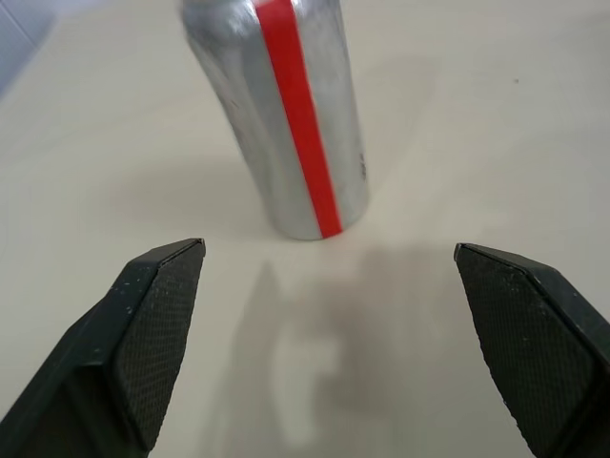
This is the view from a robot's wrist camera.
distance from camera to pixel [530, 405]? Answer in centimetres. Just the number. 7.0
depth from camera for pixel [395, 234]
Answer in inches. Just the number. 6.6
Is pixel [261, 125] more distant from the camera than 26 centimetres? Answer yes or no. No
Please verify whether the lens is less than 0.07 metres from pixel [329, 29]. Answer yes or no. No
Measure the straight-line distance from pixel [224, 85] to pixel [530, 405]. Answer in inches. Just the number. 4.6
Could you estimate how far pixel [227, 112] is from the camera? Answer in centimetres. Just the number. 13.2
